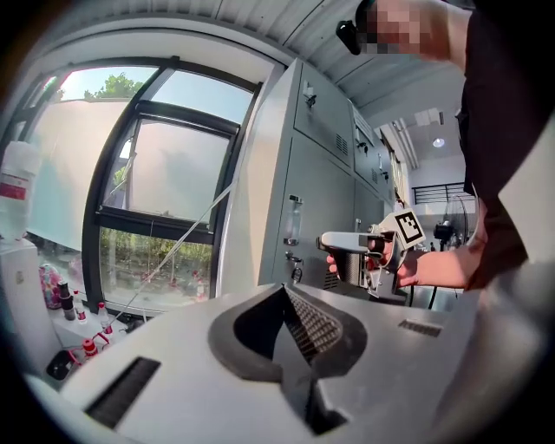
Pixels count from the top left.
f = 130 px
[request] Could you tell me how far apart the spot at pixel column 292, row 279 and the spot at pixel column 383, row 270 really are? Answer in millimetres. Just the number.
[reply] 180
[request] How much distance separates the camera from the spot at pixel column 187, row 173? Answer in millimetres. Just the number.
[reply] 792
[request] Estimate depth: the spot at pixel column 383, row 270. Answer in millimetres. Just the number.
[reply] 178
